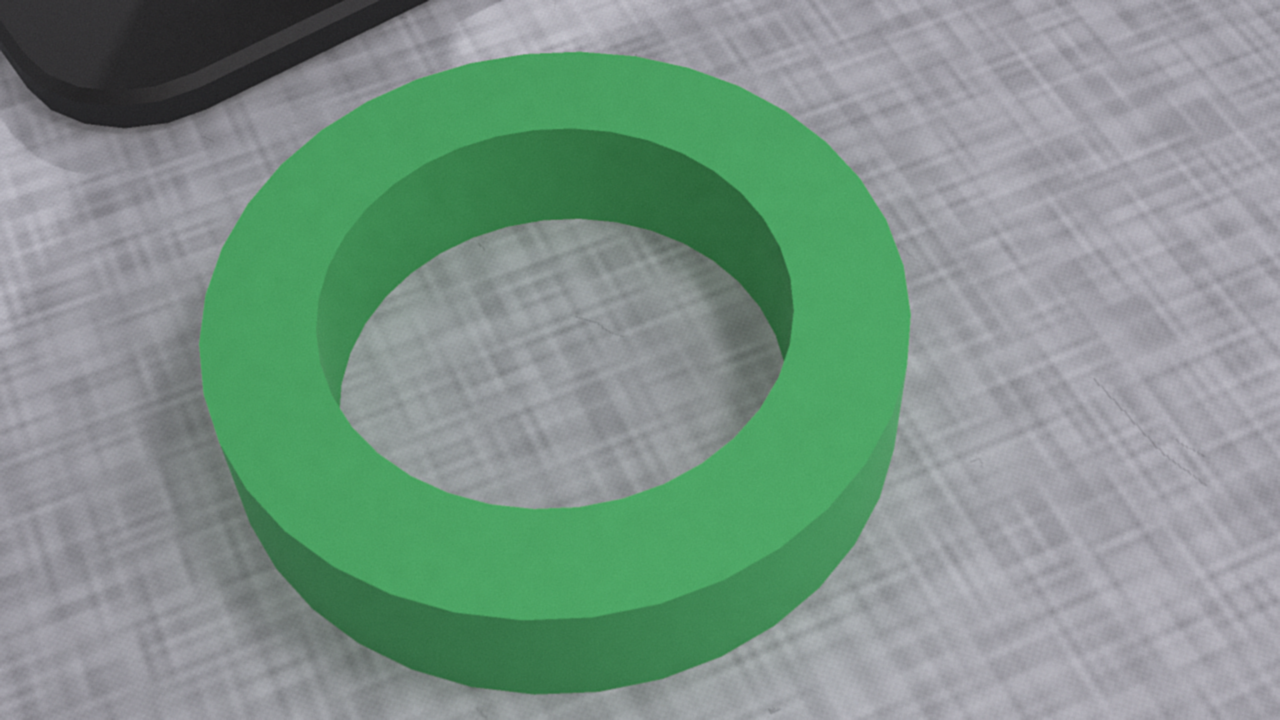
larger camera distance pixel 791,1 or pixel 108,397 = pixel 791,1
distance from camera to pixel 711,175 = 315 mm
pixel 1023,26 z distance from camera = 365 mm
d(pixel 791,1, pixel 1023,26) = 46 mm
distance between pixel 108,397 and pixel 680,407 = 98 mm
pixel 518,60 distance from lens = 330 mm
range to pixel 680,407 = 315 mm
